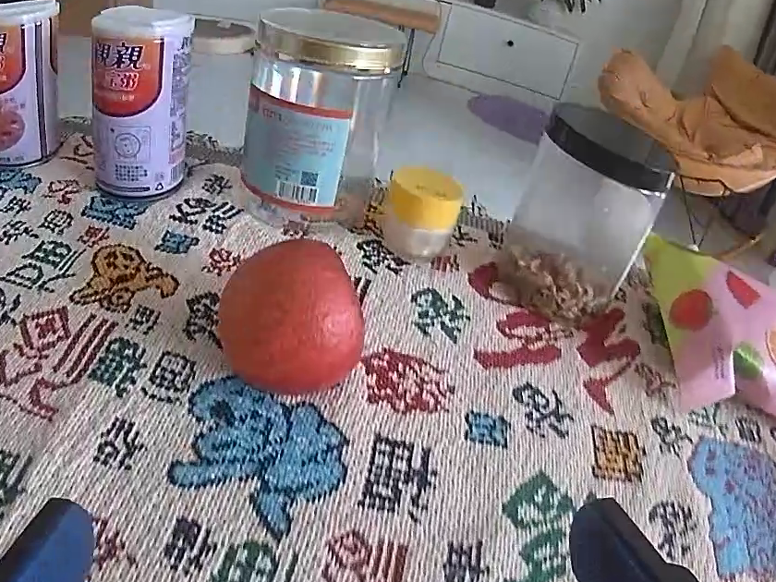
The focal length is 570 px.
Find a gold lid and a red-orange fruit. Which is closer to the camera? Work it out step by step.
Gold lid: at (329, 41), depth ≈ 27.8 cm
Red-orange fruit: at (289, 315), depth ≈ 21.6 cm
Compare the depths: 21.6 < 27.8
Answer: red-orange fruit
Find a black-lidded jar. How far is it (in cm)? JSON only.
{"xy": [587, 207], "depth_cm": 29.2}
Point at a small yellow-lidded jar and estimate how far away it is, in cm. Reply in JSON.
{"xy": [421, 212], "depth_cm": 32.9}
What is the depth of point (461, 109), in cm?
216.6
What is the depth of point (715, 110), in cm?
160.5
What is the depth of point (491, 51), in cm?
223.2
